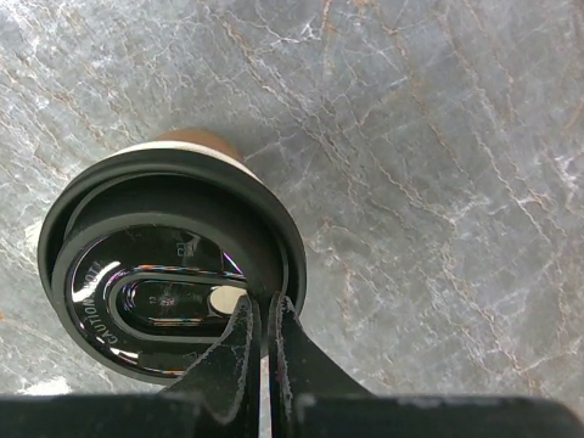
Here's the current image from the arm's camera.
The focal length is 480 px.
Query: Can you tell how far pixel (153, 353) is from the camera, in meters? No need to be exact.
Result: 0.15 m
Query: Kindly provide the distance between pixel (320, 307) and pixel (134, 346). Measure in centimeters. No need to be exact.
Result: 18 cm
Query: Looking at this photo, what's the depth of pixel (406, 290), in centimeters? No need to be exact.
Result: 32 cm
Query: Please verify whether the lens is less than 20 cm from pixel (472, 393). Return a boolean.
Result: False
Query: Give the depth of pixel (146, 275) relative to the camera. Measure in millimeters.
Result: 138 mm
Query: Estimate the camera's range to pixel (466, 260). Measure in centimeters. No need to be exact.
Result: 31 cm
